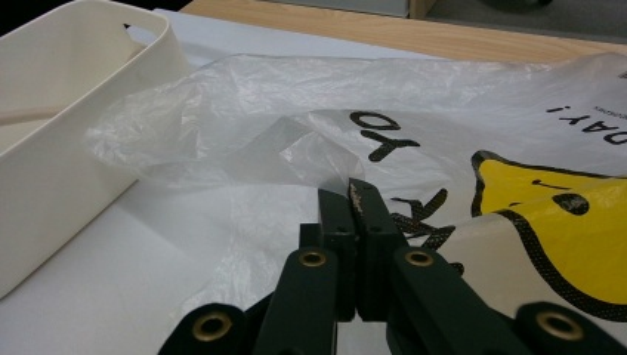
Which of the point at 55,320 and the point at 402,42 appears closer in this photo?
the point at 55,320

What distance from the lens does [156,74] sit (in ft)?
0.85

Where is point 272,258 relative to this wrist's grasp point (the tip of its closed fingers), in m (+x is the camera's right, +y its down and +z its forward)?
(-0.036, 0.047, 0.110)

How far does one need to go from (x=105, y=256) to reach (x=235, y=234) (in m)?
0.11

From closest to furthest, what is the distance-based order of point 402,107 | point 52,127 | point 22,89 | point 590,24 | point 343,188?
point 343,188 < point 52,127 < point 402,107 < point 22,89 < point 590,24

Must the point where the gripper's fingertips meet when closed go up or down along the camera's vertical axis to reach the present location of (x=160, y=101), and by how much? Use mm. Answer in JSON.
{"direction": "up", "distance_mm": 69}

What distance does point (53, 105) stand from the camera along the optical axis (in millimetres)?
373

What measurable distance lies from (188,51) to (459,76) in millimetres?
340

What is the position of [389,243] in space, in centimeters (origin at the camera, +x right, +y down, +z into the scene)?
(1.9, 1.6, 7.7)

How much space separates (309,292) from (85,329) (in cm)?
23.3

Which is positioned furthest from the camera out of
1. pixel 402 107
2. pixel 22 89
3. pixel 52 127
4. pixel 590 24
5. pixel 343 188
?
pixel 590 24

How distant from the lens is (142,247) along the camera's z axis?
24.8 centimetres

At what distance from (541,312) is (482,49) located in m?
0.36

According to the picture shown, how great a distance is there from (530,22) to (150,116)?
1.55 meters

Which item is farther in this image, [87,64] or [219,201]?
[87,64]

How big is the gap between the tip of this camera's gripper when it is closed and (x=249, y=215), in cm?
14.8

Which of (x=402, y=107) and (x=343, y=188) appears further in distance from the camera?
(x=402, y=107)

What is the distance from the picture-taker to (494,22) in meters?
1.32

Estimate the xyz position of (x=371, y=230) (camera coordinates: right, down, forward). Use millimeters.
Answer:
(15, 13, 80)

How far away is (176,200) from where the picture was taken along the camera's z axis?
27.1 centimetres

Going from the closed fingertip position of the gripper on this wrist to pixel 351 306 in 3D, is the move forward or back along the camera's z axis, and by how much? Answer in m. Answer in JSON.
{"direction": "back", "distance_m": 0.032}

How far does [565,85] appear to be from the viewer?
10.36 inches

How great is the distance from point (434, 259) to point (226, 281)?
17.9 centimetres

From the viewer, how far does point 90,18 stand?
355mm

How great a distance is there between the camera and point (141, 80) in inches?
9.91

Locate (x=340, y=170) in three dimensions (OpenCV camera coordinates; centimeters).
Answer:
(1.2, -0.3, 13.4)

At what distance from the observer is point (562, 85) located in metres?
0.26
